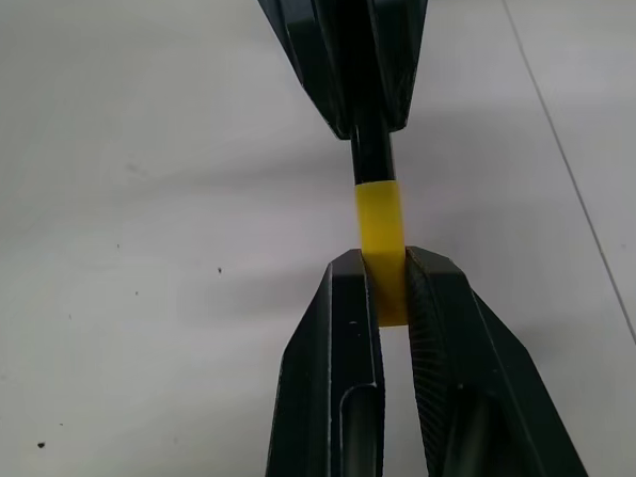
Estimate how far pixel (x=157, y=187) lies from pixel (x=257, y=232) in the physical scene. (in inches) Number only.
Answer: 1.7
Which one's nearer, pixel (x=574, y=139) or pixel (x=157, y=187)?
Answer: pixel (x=157, y=187)
For this image, determine the depth of pixel (x=387, y=209). (in inches) Number only.
Answer: 3.6
Is pixel (x=390, y=285) more distant from the camera than 6 inches?
Answer: no
Distance of pixel (x=387, y=209) relative to pixel (x=422, y=321) in inches? Number only.
Answer: 1.1
Which one's nearer, pixel (x=377, y=227) or pixel (x=257, y=232)?
Answer: pixel (x=377, y=227)
How far into the scene is pixel (x=422, y=321), counting from the camera in inches? Number only.
Answer: 3.0
